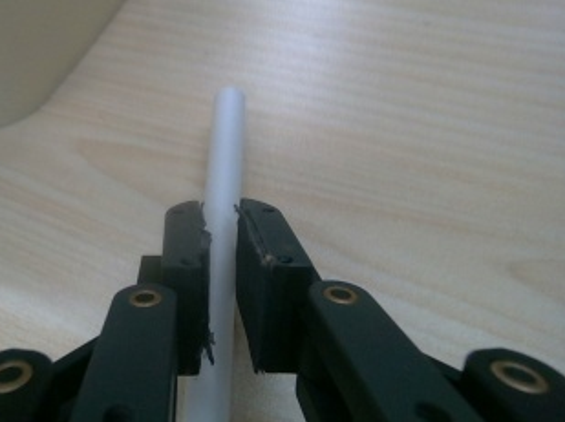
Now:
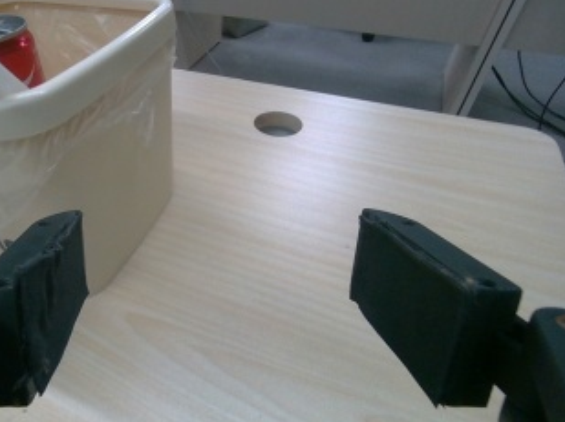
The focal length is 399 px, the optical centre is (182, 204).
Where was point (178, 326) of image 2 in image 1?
[165, 152]
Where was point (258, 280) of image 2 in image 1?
[292, 77]
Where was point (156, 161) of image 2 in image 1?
out of view
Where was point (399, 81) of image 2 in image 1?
out of view
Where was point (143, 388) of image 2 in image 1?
[112, 251]
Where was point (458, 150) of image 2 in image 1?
out of view
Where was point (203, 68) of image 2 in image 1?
out of view
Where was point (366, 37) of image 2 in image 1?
out of view
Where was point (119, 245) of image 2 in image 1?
[52, 28]
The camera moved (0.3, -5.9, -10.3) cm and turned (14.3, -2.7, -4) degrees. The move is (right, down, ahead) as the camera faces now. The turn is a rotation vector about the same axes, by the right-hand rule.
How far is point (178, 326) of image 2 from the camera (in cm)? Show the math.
Same point in image 1: (165, 152)
Lens distortion: small
With the camera's turn undone = (165, 152) rotated by (-14.3, 2.7, 4) degrees = (184, 252)
Shift in y = 252 - 326 = -74 px
Pixels from centre = 252 - 204 = 48 px
Depth = (focal length * move down - pixels from centre * move ahead) / shift = (399 * (-5.9) - 48 * (-10.3)) / (-74) = (-2354.1 - (-494.4)) / (-74) = -1859.7 / (-74) = 25.1 cm
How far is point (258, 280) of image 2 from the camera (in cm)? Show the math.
Same point in image 1: (292, 77)
Lens distortion: small
With the camera's turn undone = (292, 77) rotated by (-14.3, 2.7, 4) degrees = (312, 188)
Shift in y = 188 - 280 = -92 px
Pixels from centre = 188 - 204 = -16 px
Depth = (focal length * move down - pixels from centre * move ahead) / shift = (399 * (-5.9) - (-16) * (-10.3)) / (-92) = (-2354.1 - 164.8) / (-92) = -2518.9 / (-92) = 27.4 cm
